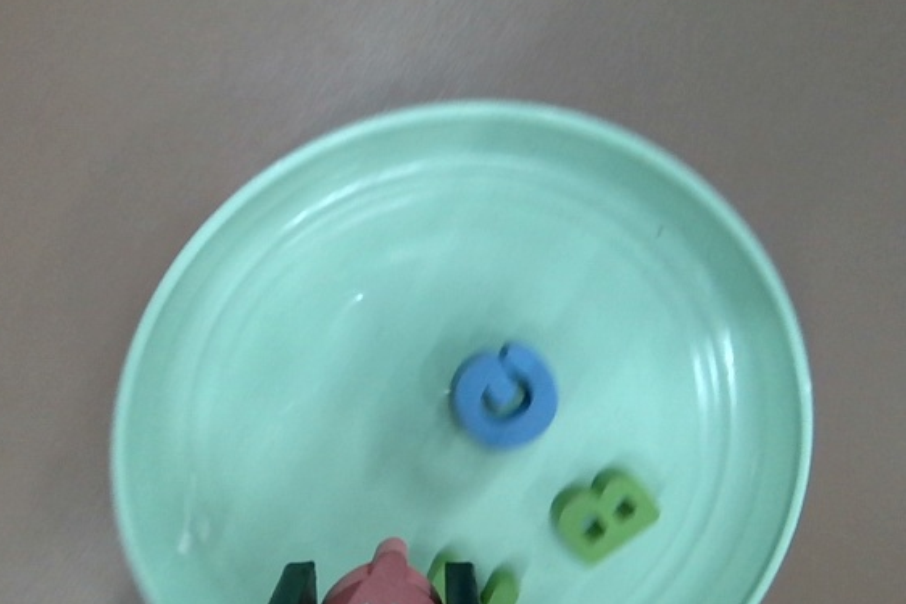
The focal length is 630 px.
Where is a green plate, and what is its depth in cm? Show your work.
Location: (432, 235)
Endpoints: (125, 364), (809, 406)
Size in pixels = √((809 - 125)² + (406 - 364)²) = 685 px
Actual size ≈ 19.0 cm
Depth = focal length × actual size / size in pixels = 630 × 19.0 / 685 = 17.5 cm
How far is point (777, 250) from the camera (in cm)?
19.7
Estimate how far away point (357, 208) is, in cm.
17.7
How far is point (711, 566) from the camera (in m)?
0.201
